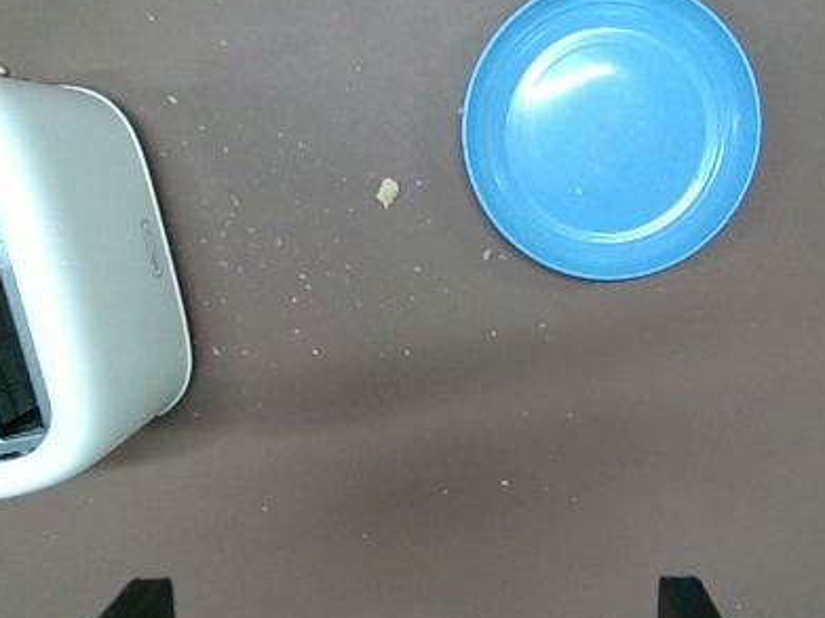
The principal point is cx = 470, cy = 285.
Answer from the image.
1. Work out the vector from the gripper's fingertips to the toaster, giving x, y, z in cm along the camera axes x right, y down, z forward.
(-19.8, -7.2, 25.1)
